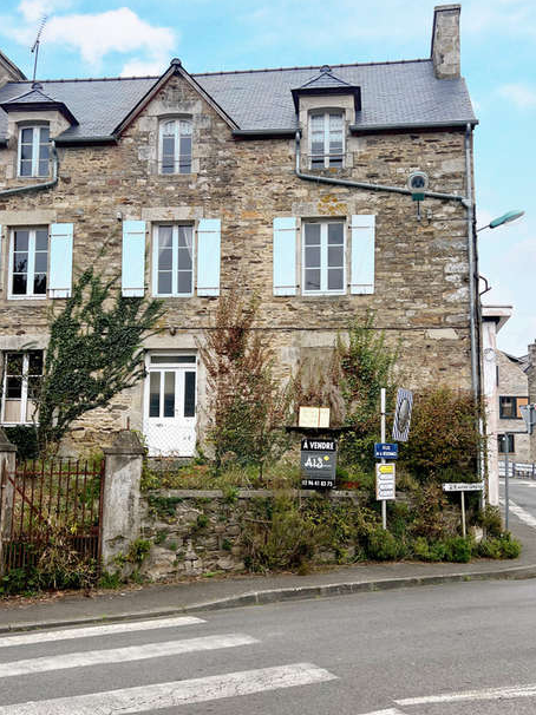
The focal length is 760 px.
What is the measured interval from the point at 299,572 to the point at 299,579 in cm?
45

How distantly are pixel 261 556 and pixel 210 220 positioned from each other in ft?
29.1

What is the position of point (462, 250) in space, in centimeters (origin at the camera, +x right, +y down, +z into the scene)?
(428, -235, 1662)

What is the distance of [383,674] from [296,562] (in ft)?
18.5

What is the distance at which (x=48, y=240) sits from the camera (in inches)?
702

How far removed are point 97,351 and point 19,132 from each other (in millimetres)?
5669

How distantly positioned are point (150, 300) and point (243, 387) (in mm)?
2974

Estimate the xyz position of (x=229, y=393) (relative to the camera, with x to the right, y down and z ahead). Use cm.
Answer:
(-84, 79, 1663)

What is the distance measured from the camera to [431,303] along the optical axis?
16.6 m

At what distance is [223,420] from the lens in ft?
54.1

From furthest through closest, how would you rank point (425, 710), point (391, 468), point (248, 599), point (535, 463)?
point (535, 463) > point (391, 468) > point (248, 599) > point (425, 710)

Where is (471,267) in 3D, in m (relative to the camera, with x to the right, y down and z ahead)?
(4.44, -1.97, 16.44)

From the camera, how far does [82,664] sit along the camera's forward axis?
6.14m

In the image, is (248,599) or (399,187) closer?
(248,599)

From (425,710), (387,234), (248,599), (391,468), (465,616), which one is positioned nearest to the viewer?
(425,710)

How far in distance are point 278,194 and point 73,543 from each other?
32.9 ft

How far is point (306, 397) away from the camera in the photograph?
16444 mm

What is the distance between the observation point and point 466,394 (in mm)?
15348

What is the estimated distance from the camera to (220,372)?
16.8m

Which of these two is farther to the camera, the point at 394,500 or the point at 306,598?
the point at 394,500

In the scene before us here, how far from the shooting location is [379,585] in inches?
410

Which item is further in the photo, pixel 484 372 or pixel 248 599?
pixel 484 372

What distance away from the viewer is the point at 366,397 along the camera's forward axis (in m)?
16.2
